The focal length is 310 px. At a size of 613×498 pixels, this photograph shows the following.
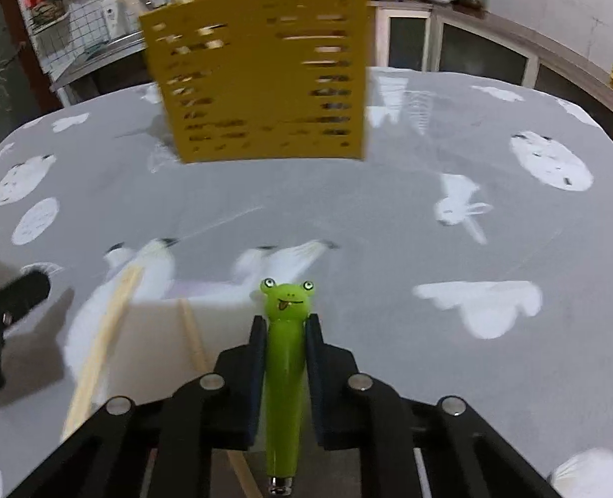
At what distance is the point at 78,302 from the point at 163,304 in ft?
0.215

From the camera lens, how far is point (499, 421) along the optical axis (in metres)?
0.108

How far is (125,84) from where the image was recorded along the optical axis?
0.802 metres

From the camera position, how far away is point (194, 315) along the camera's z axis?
5.98 inches

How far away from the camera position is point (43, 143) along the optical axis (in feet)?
0.979

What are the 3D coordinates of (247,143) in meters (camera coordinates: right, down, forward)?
(-0.044, -0.081, 0.224)

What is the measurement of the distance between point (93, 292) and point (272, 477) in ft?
0.502

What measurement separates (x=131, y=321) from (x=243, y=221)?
92 millimetres

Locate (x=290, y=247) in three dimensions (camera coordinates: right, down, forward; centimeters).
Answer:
(-0.9, -0.1, 17.6)

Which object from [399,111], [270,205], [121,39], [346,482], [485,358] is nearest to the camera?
[346,482]

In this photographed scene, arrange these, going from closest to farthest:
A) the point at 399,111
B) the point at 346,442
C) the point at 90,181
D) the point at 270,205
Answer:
the point at 346,442, the point at 270,205, the point at 90,181, the point at 399,111

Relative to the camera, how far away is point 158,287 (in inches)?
6.40

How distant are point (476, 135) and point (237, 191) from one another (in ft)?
0.726

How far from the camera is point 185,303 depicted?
0.512 ft

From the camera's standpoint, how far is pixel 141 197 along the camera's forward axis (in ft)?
0.694

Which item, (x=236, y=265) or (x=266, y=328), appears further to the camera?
(x=236, y=265)

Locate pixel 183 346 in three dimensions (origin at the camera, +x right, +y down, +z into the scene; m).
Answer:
(-0.061, 0.049, 0.141)

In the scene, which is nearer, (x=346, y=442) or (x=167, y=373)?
(x=346, y=442)

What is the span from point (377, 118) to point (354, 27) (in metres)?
0.119

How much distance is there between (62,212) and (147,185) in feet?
0.294

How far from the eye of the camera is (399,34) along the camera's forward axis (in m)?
1.056

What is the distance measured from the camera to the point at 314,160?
0.227 m
